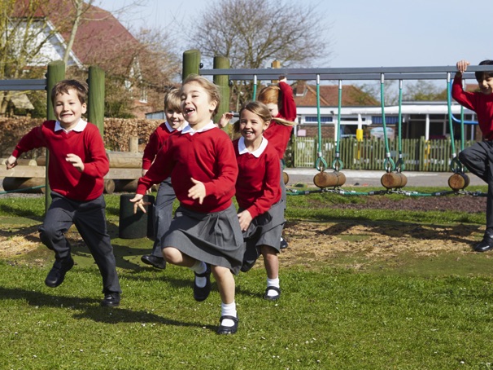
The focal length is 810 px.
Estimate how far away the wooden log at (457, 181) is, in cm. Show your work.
Opposite edges: (447, 181), (469, 181)
Real span ≈ 24.2 cm
Apparent span = 469 − 447 = 22 px
Depth = focal length × real span / apparent span = 810 × 24.2 / 22 = 891.0 cm
